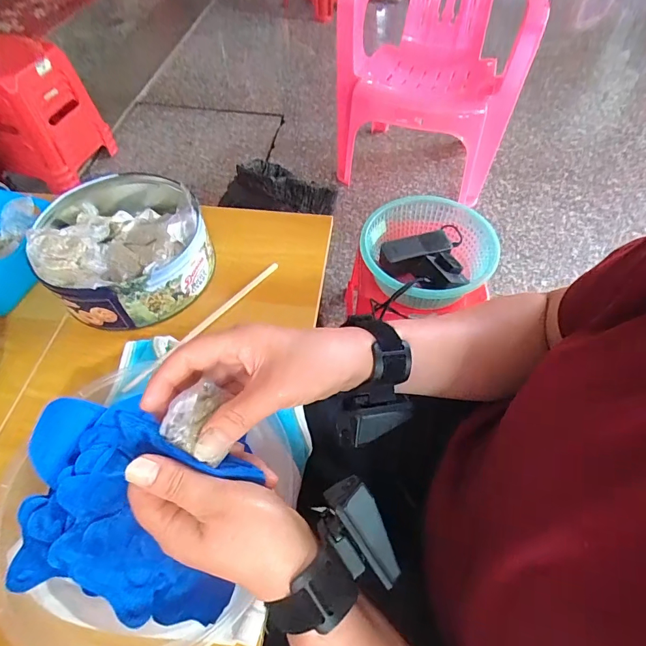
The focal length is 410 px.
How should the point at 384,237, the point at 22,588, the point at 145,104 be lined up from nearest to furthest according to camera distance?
the point at 22,588 < the point at 384,237 < the point at 145,104

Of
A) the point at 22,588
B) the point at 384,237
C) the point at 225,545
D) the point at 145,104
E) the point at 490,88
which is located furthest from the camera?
the point at 145,104

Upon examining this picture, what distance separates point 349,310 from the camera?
1.060 m

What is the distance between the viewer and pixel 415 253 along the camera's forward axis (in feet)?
2.483

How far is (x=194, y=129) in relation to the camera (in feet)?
4.726

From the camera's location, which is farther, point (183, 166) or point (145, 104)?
point (145, 104)

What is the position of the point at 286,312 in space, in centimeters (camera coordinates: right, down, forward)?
(-4.3, -1.2, 48.9)

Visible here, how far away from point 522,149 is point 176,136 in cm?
116.8

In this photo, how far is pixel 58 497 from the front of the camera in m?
0.338

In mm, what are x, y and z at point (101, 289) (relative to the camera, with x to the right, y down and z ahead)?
(-223, -34, 416)

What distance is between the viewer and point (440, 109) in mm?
1043

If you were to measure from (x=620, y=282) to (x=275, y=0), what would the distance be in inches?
85.83

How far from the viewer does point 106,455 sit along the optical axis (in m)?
0.359

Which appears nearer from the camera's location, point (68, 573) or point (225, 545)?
point (225, 545)

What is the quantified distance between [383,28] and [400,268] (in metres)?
1.747

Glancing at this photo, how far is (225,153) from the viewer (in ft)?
4.502

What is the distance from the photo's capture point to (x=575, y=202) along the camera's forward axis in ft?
4.028

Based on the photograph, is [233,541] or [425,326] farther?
[425,326]

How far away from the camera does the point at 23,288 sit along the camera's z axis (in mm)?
482

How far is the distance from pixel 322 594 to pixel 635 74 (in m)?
2.178

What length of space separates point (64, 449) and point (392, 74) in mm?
1219

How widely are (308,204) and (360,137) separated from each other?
2.009ft

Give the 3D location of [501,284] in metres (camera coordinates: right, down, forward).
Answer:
(0.466, -0.101, 1.076)
